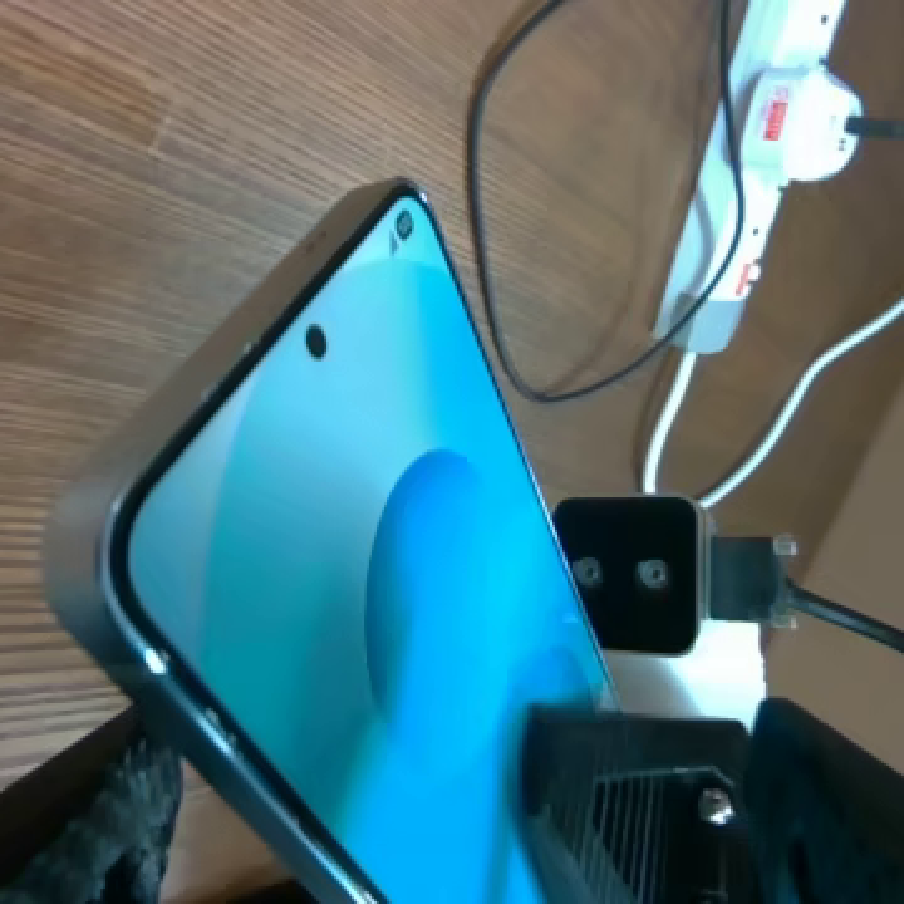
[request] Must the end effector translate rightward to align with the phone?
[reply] no
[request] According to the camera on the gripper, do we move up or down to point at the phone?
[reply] up
